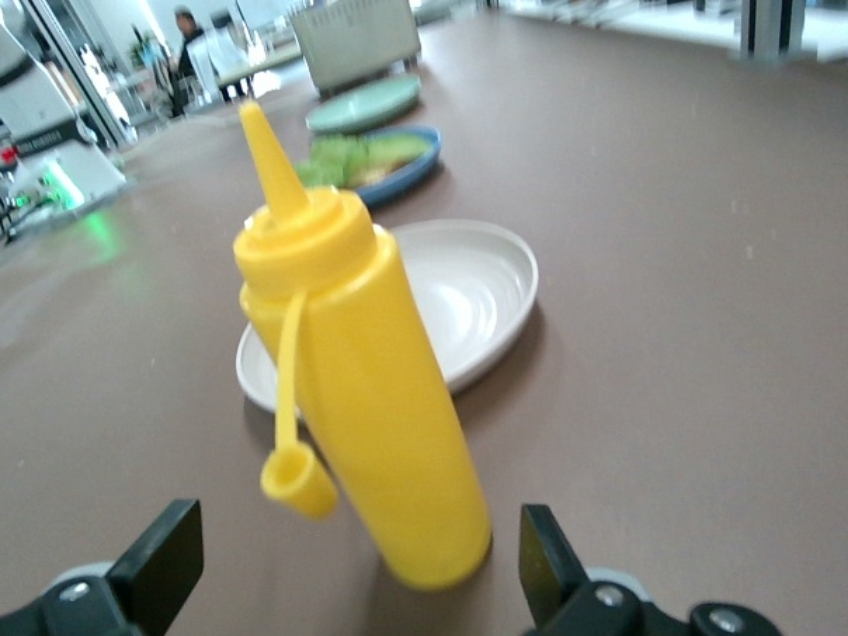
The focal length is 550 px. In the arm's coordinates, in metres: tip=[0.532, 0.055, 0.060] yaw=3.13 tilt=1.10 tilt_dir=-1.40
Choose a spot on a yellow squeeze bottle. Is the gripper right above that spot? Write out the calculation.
Yellow squeeze bottle: at (364, 385)
Spot straight below the gripper: (431, 614)
Error right in the image ≈ 0.015 m (measured in the arm's xy plane; from this camera angle, the point appears left of the landing spot)
Error up in the image ≈ 0.011 m
Image right, in the arm's axes = (cos(yaw), sin(yaw)) = (cos(3.13), sin(3.13)) = (-1.000, 0.012)
Image up, in the arm's axes = (-sin(yaw), cos(yaw)) = (-0.012, -1.000)
Move = error right × image right + error up × image up = 0.015 × (-1.000, 0.012) + 0.011 × (-0.012, -1.000) = (-0.015, -0.011) m
New position = tip + move = (0.532, 0.055) + (-0.015, -0.011) = (0.517, 0.044) m
Length of the move = √((-0.015)² + (-0.011)²) = 0.019 m
Lined up (within 0.02 m)? 0.019 < 0.02, so yes
